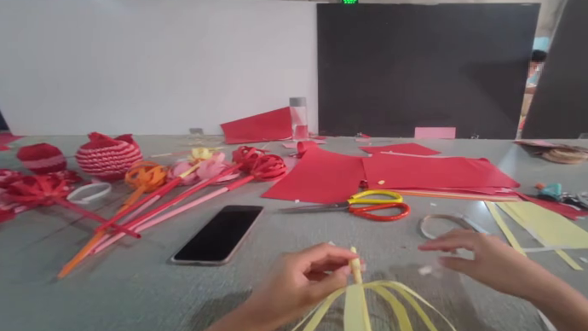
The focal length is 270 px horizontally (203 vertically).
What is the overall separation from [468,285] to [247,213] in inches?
14.55

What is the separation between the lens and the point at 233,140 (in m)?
1.088

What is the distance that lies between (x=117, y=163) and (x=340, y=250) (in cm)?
63.0

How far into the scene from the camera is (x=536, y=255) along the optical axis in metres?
0.328

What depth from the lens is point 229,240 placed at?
445 mm

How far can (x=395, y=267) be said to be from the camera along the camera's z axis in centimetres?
34.6

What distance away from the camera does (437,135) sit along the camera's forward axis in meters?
0.949

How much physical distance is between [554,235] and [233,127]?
1.047m

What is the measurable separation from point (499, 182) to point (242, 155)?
59.7cm

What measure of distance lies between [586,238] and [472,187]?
211 millimetres

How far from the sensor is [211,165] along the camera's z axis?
0.653 m

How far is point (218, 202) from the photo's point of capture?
56.0 cm

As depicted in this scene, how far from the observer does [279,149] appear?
89.7cm

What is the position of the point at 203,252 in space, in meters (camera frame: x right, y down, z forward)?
(-0.123, 0.162, 0.426)

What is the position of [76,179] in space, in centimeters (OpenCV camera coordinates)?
(-49.6, 4.1, 76.7)

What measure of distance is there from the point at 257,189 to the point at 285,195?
0.247ft

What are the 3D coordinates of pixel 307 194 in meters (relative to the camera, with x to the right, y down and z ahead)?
(0.029, 0.080, 0.568)

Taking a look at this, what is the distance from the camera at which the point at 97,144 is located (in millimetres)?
717
